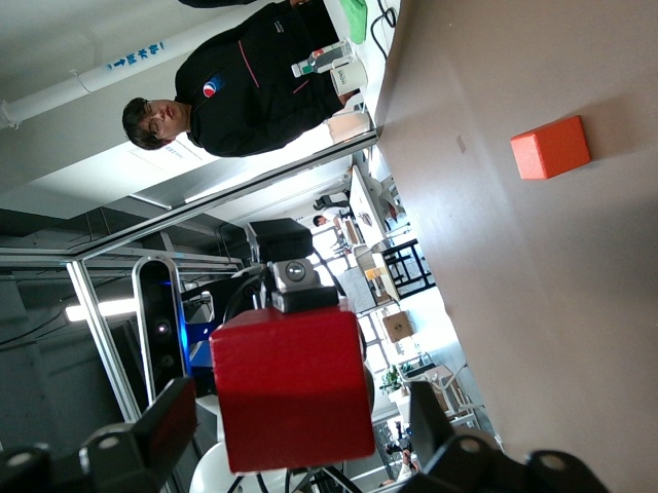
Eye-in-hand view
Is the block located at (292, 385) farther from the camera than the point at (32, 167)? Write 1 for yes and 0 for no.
0
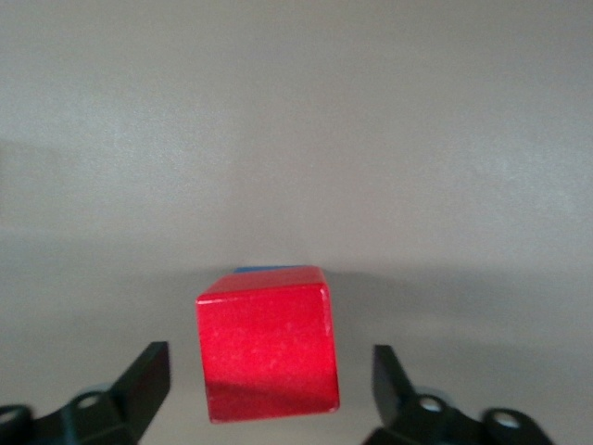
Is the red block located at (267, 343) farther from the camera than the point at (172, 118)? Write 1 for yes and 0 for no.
0
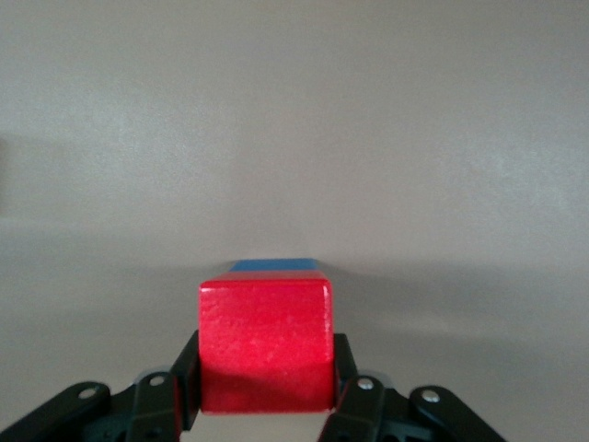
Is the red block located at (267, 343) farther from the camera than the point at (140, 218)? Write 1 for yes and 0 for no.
0
